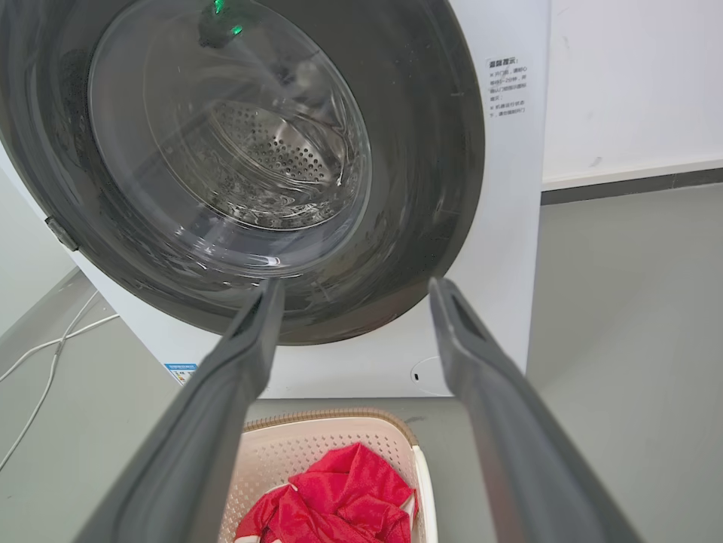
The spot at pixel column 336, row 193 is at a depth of 18 inches.
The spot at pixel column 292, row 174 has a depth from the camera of 18 inches.
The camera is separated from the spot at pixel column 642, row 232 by 33 inches.
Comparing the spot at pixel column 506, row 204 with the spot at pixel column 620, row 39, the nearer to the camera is the spot at pixel column 506, row 204.
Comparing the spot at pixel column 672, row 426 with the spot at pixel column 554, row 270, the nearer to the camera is the spot at pixel column 672, row 426.
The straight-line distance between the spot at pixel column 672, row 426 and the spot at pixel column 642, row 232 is 19 inches.
